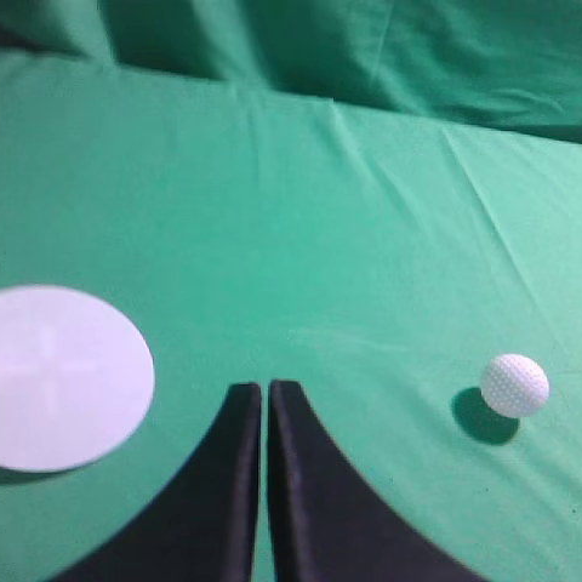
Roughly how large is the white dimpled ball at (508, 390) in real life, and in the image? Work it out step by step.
Physical size ≈ 3.8 cm
Edge pixels: (491, 408), (535, 364)
Apparent size = √((535 − 491)² + (408 − 364)²) = 62 px
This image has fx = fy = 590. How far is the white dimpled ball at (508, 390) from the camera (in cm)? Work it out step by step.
Distance = focal length × physical size / apparent size = 590 × 3.8 / 62 = 36.2 cm
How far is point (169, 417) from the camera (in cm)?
33.8
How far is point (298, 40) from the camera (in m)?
0.672
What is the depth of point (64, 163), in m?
0.490
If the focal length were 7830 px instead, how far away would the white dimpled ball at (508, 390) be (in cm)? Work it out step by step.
Distance = focal length × physical size / apparent size = 7830 × 3.8 / 62 = 479.9 cm
